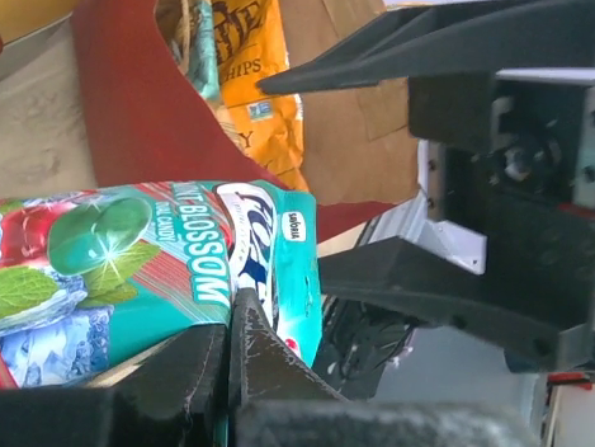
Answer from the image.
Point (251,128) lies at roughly 50 centimetres from the camera.
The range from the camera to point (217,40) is 53 centimetres.
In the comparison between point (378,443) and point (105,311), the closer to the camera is point (378,443).
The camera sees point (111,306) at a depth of 12 centimetres.
